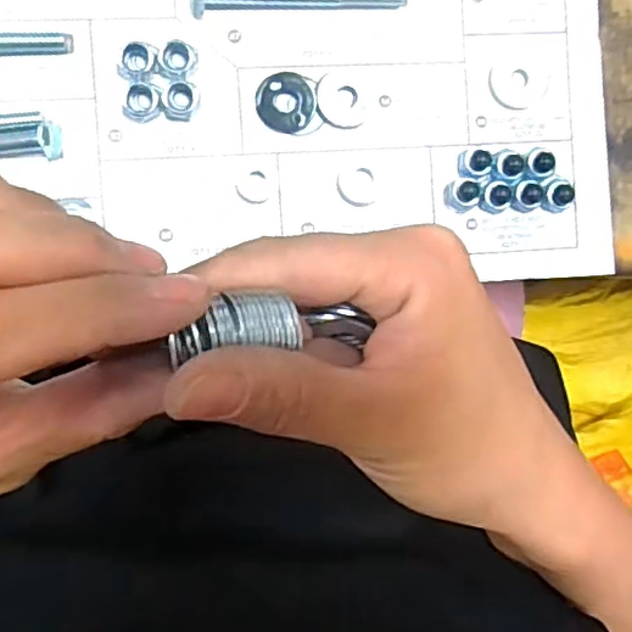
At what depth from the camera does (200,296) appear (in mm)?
154

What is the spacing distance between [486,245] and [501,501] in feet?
0.667

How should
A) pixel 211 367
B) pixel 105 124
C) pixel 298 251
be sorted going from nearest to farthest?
pixel 211 367
pixel 298 251
pixel 105 124

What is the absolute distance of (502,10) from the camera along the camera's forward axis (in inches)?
14.07

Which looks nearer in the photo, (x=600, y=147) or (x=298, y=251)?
(x=298, y=251)

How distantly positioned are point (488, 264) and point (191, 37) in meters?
0.194

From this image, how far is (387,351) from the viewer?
0.590 ft

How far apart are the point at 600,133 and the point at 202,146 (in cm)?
21.3

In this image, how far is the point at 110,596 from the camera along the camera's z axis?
256mm

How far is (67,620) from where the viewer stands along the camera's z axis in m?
0.243

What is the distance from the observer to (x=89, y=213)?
13.75 inches

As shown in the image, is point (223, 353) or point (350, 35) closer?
point (223, 353)

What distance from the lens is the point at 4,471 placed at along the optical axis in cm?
17.5

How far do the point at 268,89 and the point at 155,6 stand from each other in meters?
0.069

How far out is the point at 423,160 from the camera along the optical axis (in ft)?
1.202

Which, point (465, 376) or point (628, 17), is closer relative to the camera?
point (465, 376)

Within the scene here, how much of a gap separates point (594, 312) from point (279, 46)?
0.705 metres

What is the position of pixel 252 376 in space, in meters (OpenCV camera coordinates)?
(-0.013, 0.013, 0.155)

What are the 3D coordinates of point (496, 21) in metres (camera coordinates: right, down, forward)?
(0.095, -0.156, 0.358)

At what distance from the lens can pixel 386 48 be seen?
0.356 m

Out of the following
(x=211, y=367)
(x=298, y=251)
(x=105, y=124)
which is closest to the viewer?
(x=211, y=367)

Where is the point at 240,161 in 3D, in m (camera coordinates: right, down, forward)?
(-0.038, -0.079, 0.354)

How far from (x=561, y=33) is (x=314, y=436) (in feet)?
0.978
